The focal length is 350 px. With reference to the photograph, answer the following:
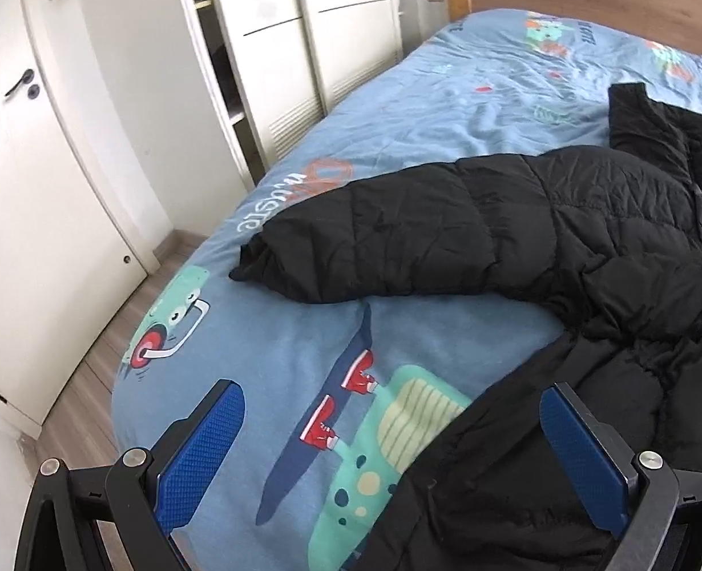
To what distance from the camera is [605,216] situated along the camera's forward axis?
0.998 feet

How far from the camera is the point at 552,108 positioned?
56.0 centimetres

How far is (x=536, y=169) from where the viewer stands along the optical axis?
365mm

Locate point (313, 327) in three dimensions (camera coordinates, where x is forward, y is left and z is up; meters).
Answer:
(0.354, 0.038, -0.042)

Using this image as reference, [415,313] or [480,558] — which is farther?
[415,313]

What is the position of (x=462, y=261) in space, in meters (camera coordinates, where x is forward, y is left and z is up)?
(0.302, -0.100, 0.021)

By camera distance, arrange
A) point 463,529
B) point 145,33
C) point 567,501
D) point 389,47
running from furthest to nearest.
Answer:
point 389,47 → point 145,33 → point 463,529 → point 567,501

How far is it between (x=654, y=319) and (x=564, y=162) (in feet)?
0.821

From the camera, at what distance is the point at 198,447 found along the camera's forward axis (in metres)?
0.082

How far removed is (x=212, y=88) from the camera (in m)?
0.706

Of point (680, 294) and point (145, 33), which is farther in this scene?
point (145, 33)

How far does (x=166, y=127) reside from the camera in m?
0.883

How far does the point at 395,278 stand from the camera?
0.322 meters

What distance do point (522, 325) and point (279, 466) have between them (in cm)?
24.4

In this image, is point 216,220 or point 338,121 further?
point 216,220

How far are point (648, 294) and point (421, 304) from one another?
0.209m

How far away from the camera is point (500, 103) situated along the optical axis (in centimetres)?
60.4

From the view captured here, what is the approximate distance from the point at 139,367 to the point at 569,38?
1.602 metres

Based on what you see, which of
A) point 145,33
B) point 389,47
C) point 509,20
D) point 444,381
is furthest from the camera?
point 389,47

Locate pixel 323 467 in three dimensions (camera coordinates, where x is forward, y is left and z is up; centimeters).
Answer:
(25.4, 2.5, -14.5)

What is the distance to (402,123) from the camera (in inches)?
23.78

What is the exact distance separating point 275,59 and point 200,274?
0.822 metres

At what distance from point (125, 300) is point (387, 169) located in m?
1.233
